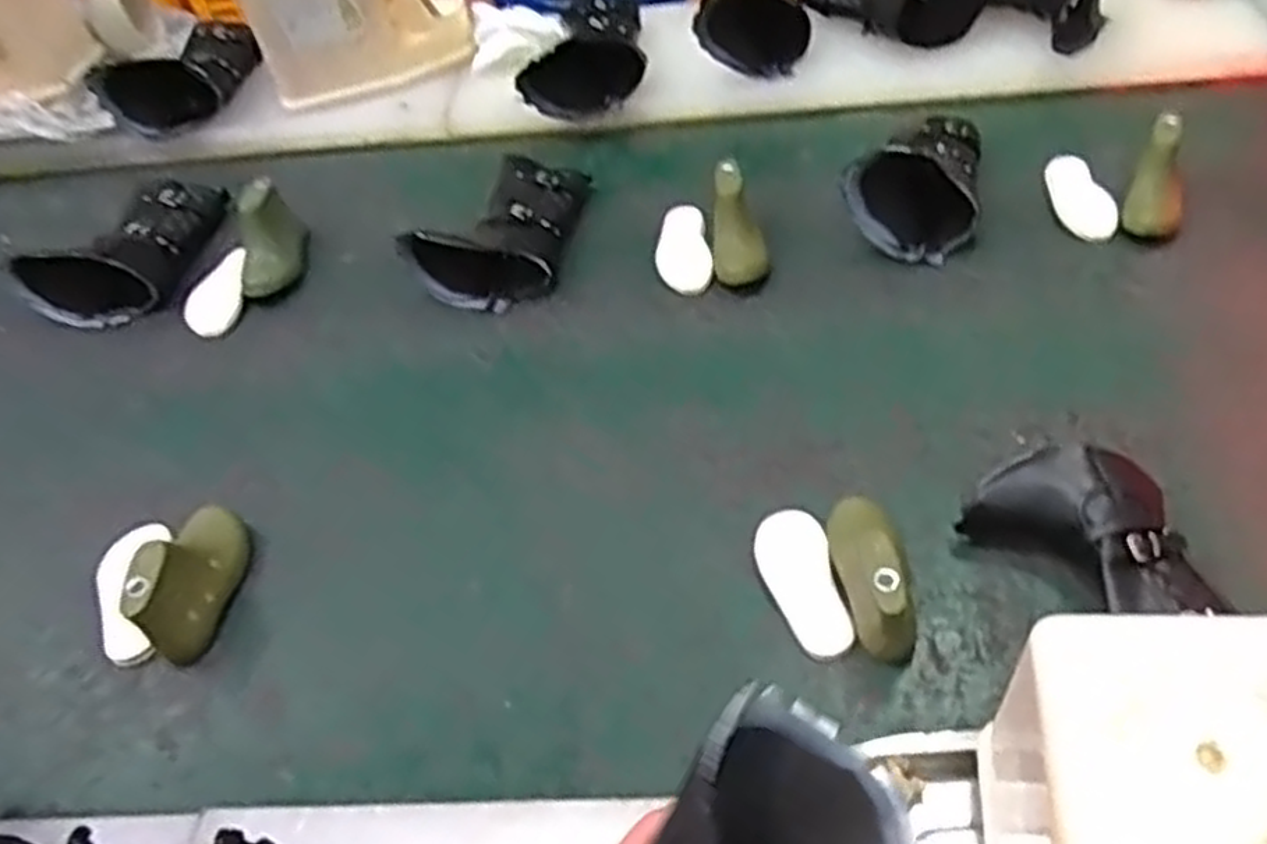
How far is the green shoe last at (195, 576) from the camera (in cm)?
73.6
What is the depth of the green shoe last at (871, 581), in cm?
70.8
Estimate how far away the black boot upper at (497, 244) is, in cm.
100.9
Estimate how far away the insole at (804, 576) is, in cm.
73.6
